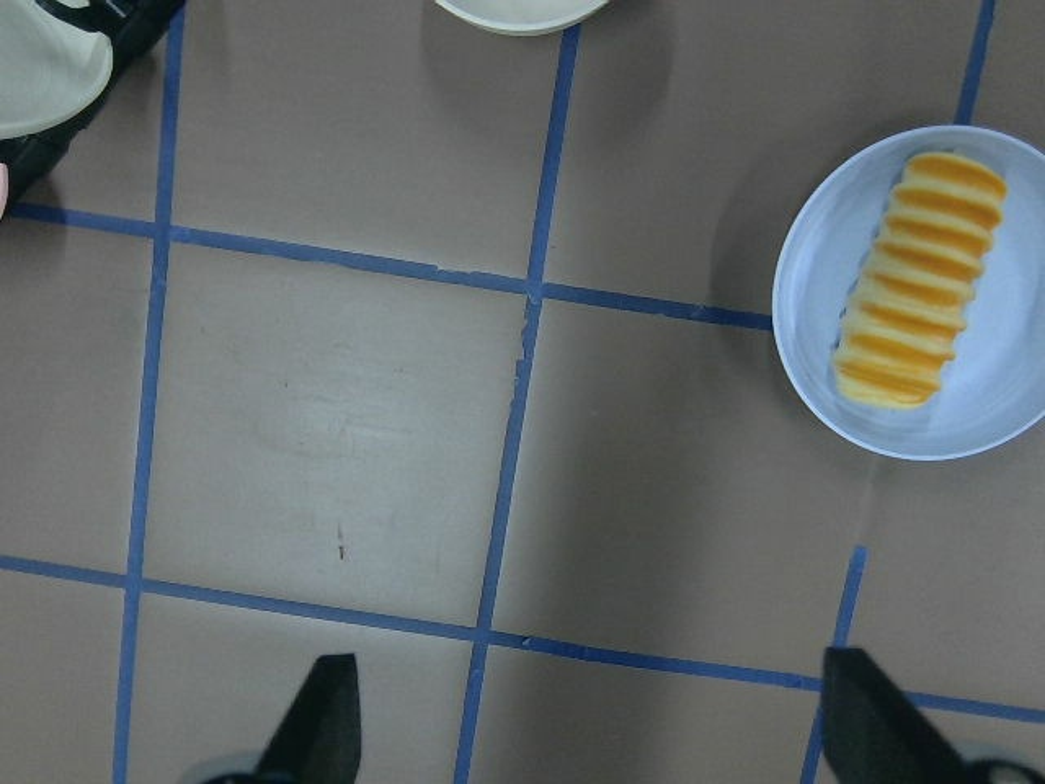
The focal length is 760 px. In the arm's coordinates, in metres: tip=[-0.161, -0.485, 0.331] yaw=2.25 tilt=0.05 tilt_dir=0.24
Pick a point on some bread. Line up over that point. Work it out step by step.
Bread: pixel (902, 322)
Where the gripper would land: (556, 405)
Error right in the image ≈ 0.200 m
Error up in the image ≈ 0.056 m
Image right, in the arm's axes = (cos(yaw), sin(yaw)) = (cos(2.25), sin(2.25)) = (-0.628, 0.778)
Image up, in the arm's axes = (-sin(yaw), cos(yaw)) = (-0.778, -0.628)
Move = error right · image right + error up · image up = 0.200 · (-0.628, 0.778) + 0.056 · (-0.778, -0.628) = (-0.169, 0.120) m
Target = tip + move = (-0.161, -0.485) + (-0.169, 0.120) = (-0.330, -0.365) m
Distance to move = √((-0.169)² + 0.120²) = 0.207 m
Lined up to begin with (within 0.02 m)? 0.207 ≥ 0.02, so no
